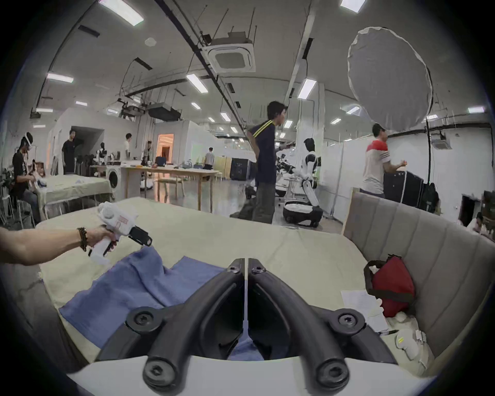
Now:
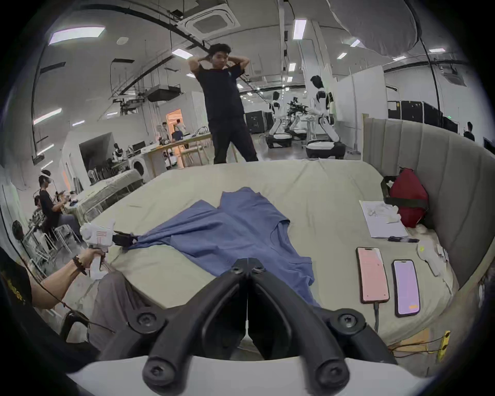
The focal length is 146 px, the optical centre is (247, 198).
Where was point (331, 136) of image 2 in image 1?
[310, 199]
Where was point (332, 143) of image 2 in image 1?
[310, 207]
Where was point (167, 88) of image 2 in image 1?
[169, 109]
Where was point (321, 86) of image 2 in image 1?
[312, 149]
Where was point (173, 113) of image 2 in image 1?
[166, 136]
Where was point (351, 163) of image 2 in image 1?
[332, 238]
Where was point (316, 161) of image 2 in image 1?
[296, 230]
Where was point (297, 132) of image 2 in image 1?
[277, 189]
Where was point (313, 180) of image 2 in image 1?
[292, 258]
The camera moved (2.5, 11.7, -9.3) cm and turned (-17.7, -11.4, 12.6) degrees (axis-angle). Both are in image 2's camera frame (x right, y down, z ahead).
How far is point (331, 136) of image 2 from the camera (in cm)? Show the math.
In image 1: (310, 199)
Lens distortion: too large to triangulate
Depth by eye ≈ 214.0 cm
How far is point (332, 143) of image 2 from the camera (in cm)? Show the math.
In image 1: (310, 207)
Lens distortion: too large to triangulate
Depth by eye ≈ 213.4 cm
